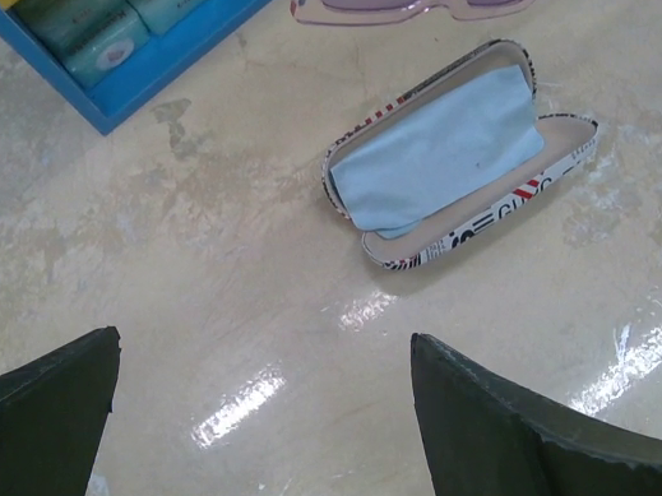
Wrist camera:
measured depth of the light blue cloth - 33.1 centimetres
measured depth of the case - 31.8 centimetres
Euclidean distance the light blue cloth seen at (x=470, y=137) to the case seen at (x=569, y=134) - 6.1 centimetres
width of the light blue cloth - 6.5 centimetres
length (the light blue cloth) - 14.0 centimetres
